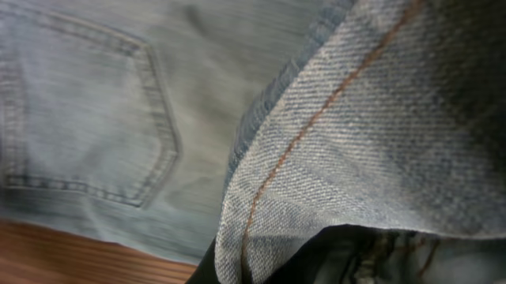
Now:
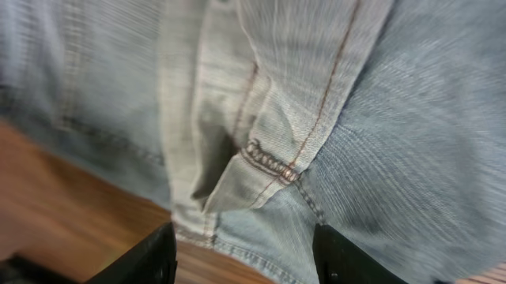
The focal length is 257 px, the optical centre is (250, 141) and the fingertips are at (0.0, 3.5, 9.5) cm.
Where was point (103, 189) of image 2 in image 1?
[25, 233]
